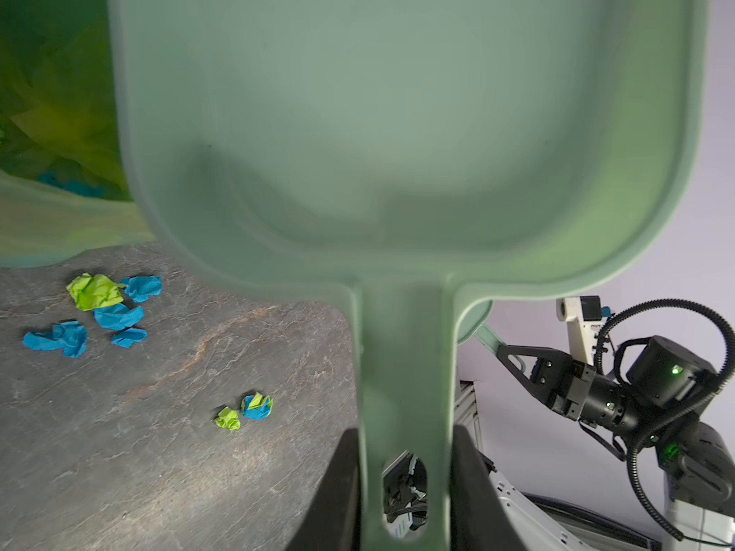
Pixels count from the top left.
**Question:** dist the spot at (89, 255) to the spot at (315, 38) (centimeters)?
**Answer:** 32.1 cm

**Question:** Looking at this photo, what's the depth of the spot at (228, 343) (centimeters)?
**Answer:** 38.6 cm

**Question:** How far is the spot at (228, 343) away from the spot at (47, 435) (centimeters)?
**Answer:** 15.0 cm

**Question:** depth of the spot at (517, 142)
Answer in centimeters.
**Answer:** 8.7 cm

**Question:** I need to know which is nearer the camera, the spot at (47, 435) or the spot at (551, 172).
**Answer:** the spot at (551, 172)

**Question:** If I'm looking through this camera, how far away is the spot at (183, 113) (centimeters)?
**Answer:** 9.5 cm

